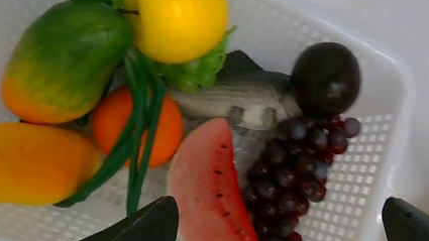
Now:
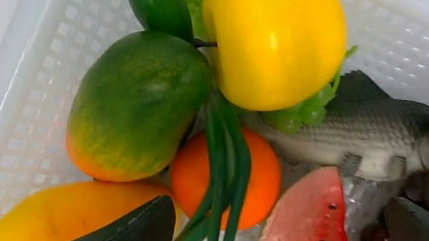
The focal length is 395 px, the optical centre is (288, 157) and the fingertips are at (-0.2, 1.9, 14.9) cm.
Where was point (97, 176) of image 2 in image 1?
[27, 117]
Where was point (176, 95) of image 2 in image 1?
[107, 43]
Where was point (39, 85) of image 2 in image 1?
out of view
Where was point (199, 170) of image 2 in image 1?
[118, 114]
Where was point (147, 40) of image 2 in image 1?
[83, 3]
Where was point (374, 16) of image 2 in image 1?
[247, 4]
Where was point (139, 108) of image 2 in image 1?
[78, 51]
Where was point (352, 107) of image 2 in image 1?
[235, 74]
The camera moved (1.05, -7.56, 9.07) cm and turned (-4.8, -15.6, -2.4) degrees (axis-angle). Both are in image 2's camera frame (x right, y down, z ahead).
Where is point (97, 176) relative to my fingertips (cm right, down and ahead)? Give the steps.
Same point in image 1: (27, 117)
Lens distortion: small
Without the rotation = (27, 117) rotated by (4.8, 15.6, 2.4) degrees = (161, 83)
Shift in y = 83 - 176 = -93 px
Pixels from centre = 83 - 157 = -74 px
Depth = (focal length · move down - pixels from centre · move ahead) / shift = (395 · (-7.56) - (-74) · 9.07) / (-93) = (-2986.2 - (-671.18)) / (-93) = -2315.02 / (-93) = 24.9 cm
Right of the camera = (x - centre x) · depth / focal length = (97 - 288) · 24.9 / 395 = -12.0 cm
Down from the camera = (y - centre y) · depth / focal length = (176 - 157) · 24.9 / 395 = 1.2 cm
Offset = (right, down, depth) - fingertips = (-12.0, 1.2, 24.9) - (-0.2, 1.9, 14.9) = (-11.8, -0.7, 10.0) cm
Is that point where the fingertips would close? no
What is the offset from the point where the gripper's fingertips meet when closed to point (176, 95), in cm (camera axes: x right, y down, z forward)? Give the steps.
Same point in image 1: (107, 43)
Lens distortion: small
Without the rotation = (107, 43) rotated by (4.8, 15.6, 2.4) degrees = (227, 12)
Shift in y = 12 - 95 = -83 px
Pixels from centre = 12 - 157 = -145 px
Depth = (focal length · move down - pixels from centre · move ahead) / shift = (395 · (-7.56) - (-145) · 9.07) / (-83) = (-2986.2 - (-1315.15)) / (-83) = -1671.05 / (-83) = 20.1 cm
Right of the camera = (x - centre x) · depth / focal length = (176 - 288) · 20.1 / 395 = -5.7 cm
Down from the camera = (y - centre y) · depth / focal length = (95 - 157) · 20.1 / 395 = -3.2 cm
Offset = (right, down, depth) - fingertips = (-5.7, -3.2, 20.1) - (-0.2, 1.9, 14.9) = (-5.5, -5.1, 5.2) cm
Is that point where the fingertips would close? no
